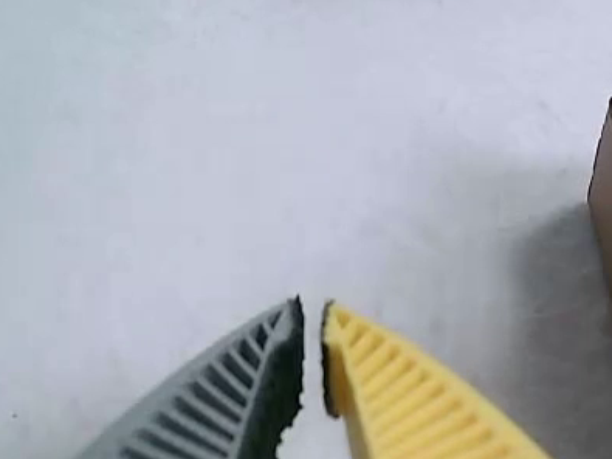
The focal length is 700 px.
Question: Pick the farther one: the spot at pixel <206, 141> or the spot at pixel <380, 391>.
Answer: the spot at pixel <206, 141>

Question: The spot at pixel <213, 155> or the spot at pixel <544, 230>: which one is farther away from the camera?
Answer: the spot at pixel <213, 155>

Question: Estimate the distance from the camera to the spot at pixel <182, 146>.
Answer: 12.8in

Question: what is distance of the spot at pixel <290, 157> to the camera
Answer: 12.3in

